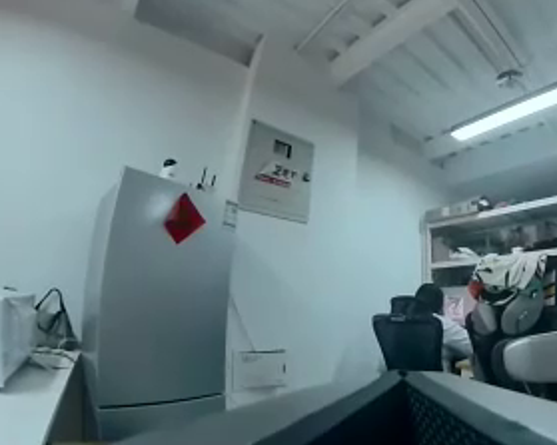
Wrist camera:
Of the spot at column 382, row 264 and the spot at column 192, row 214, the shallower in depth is the spot at column 192, row 214.
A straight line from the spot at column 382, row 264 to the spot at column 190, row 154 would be 171cm long.
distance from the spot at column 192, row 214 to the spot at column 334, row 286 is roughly 111cm
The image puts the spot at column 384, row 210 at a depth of 264cm.
